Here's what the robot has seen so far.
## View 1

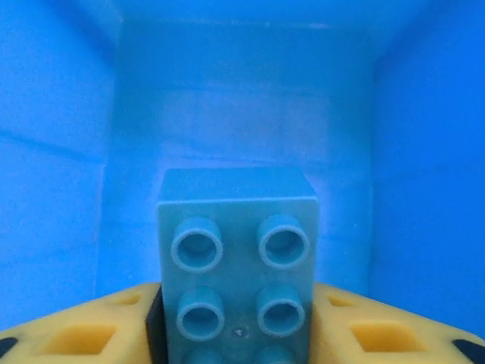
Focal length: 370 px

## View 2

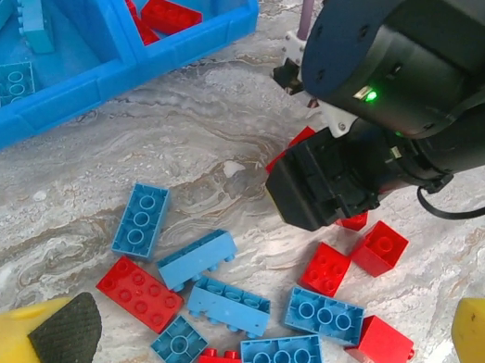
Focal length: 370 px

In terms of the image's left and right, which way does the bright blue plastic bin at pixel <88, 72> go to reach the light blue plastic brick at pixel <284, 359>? Right
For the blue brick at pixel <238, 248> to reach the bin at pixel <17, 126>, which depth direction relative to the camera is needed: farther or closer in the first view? Farther
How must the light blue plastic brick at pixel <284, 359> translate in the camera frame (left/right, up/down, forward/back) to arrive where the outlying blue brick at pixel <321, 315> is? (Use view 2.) 3 centimetres to the right, 3 centimetres up, 2 centimetres forward
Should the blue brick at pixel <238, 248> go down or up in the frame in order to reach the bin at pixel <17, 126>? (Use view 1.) Up
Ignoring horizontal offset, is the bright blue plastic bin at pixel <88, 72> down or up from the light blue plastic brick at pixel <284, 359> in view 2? Up
